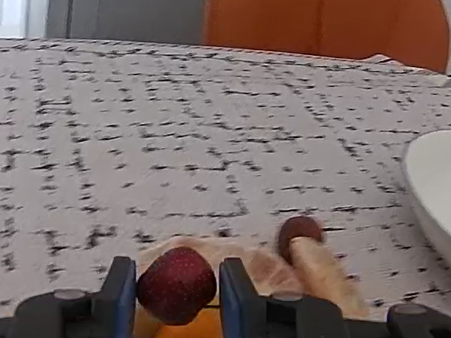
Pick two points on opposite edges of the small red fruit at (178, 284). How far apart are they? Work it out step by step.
Real size ≈ 1.9 cm
Edge pixels: (150, 313), (204, 259)
Apparent size = √((204 − 150)² + (313 − 259)²) = 76 px
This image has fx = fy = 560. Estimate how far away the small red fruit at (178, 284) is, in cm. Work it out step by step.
Distance from the camera = focal length × real size / apparent size = 560 × 1.9 / 76 = 14.0 cm
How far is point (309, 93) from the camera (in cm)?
48.7
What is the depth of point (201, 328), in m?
0.189
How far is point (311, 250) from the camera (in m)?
0.250
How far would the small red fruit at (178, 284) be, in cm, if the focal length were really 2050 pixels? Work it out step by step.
Distance from the camera = focal length × real size / apparent size = 2050 × 1.9 / 76 = 51.2 cm
